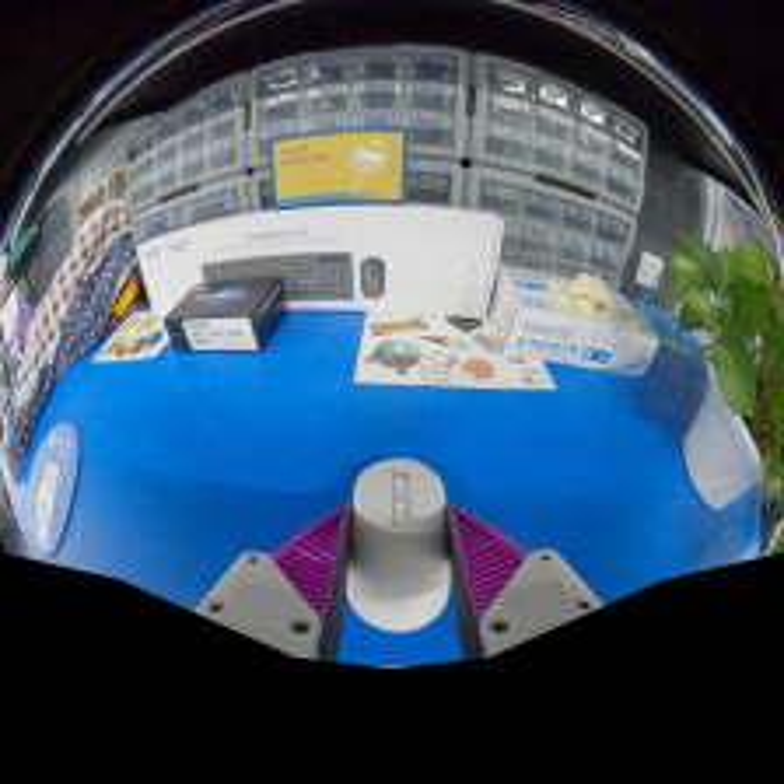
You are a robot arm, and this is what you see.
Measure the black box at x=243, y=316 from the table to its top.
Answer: 2.1 inches
